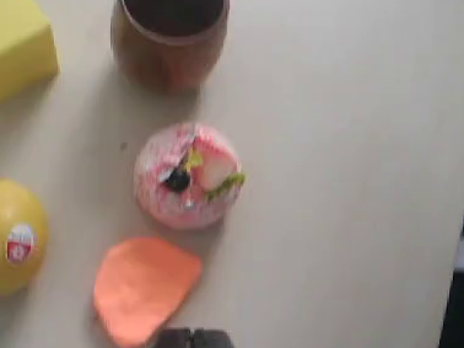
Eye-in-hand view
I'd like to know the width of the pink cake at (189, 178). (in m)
0.064m, roughly.
